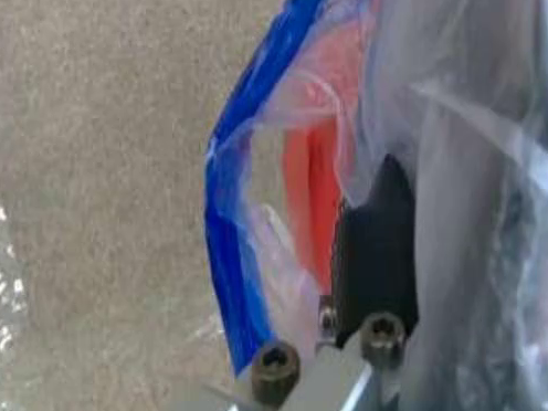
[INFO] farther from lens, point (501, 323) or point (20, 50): Point (20, 50).
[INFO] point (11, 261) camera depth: 16.1 in.
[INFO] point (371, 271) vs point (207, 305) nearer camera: Point (371, 271).
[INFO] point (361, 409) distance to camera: 3.4 in.
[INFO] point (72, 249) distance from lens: 16.4 in.
